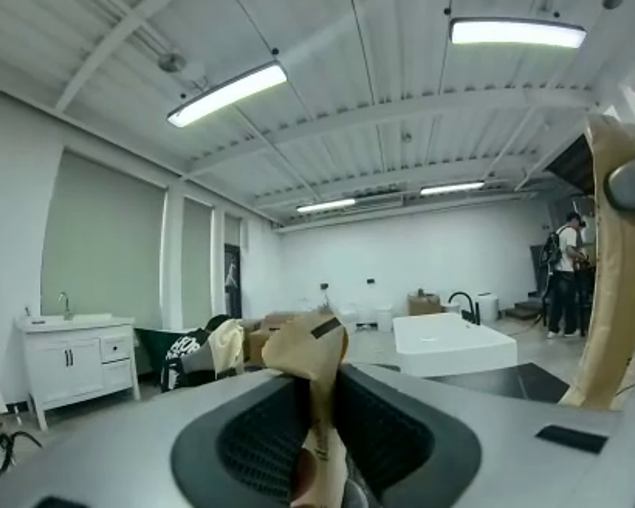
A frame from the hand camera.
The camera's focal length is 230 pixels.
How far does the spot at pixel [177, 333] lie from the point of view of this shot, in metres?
It's roughly 2.118m from the lens.
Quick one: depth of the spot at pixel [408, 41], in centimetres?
Estimated at 143.7cm.
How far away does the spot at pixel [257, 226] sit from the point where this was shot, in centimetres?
497.1cm.
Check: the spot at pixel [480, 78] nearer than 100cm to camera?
No.
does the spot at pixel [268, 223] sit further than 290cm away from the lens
Yes.
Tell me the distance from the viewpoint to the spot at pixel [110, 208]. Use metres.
About 2.224m.
